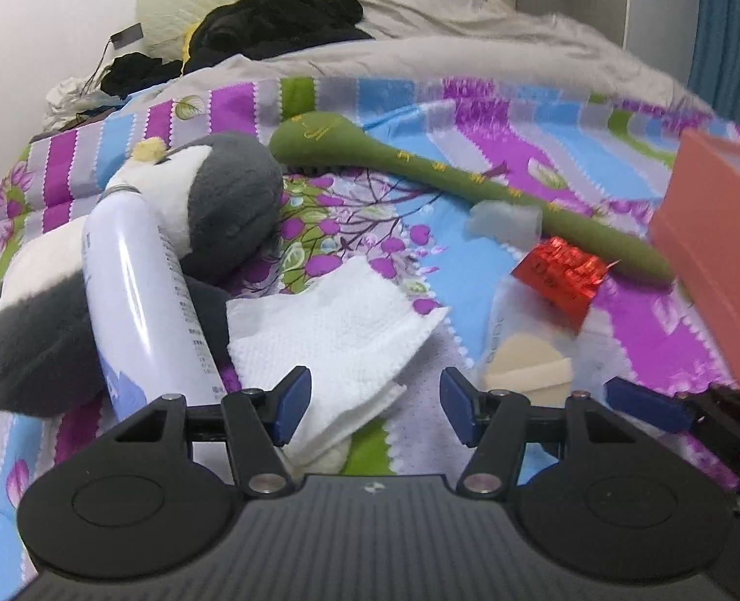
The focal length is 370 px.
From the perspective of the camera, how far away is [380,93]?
1.423 ft

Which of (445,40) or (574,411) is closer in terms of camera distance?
(574,411)

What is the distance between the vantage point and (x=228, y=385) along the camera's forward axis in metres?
0.221

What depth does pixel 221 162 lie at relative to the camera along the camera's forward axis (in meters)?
0.233

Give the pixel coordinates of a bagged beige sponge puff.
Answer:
(528, 364)

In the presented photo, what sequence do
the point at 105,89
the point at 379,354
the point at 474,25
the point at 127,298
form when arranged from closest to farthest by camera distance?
1. the point at 127,298
2. the point at 379,354
3. the point at 474,25
4. the point at 105,89

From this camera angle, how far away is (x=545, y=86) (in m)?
0.434

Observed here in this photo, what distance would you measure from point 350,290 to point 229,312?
0.084 m

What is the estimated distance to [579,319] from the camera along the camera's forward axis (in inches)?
7.69

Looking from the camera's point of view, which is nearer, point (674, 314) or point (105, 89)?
point (674, 314)

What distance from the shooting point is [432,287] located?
10.20 inches

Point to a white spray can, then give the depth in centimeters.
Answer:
(143, 296), 15.3 centimeters

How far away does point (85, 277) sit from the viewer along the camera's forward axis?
155mm

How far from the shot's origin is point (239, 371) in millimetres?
205

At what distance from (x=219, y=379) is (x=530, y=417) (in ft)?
0.459

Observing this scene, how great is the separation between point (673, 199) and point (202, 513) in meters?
0.379

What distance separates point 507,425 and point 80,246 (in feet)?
0.821

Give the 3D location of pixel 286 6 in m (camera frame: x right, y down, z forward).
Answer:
(-0.198, -0.678, 0.621)

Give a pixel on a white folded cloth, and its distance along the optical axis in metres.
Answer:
[338,335], 0.220 metres

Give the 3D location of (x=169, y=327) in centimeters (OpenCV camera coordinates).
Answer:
(-9.5, 1.3, 15.4)
